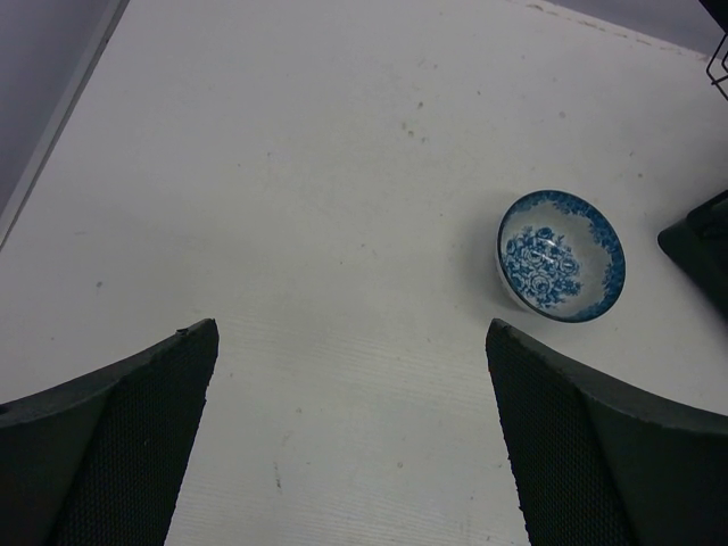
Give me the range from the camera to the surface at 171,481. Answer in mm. The surface at 171,481 has a depth from the camera of 110 millimeters.
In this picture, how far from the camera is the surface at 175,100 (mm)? In camera coordinates, the surface at 175,100 has a depth of 411 millimeters.
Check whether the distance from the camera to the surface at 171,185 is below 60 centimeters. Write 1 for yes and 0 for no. 1
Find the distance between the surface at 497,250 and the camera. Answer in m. The surface at 497,250 is at a depth of 0.37 meters.
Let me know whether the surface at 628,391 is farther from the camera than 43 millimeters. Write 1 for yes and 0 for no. 1
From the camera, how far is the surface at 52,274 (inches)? The surface at 52,274 has a depth from the camera of 14 inches.
